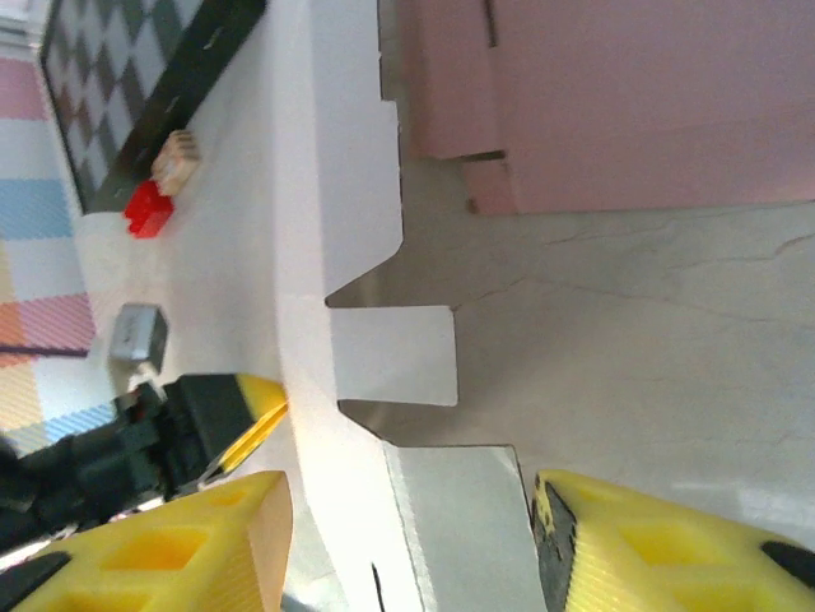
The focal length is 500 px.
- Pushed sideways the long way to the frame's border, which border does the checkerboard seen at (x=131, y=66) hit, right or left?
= right
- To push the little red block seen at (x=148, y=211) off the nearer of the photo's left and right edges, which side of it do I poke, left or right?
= right
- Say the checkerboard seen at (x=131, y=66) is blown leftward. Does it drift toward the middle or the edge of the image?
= the edge
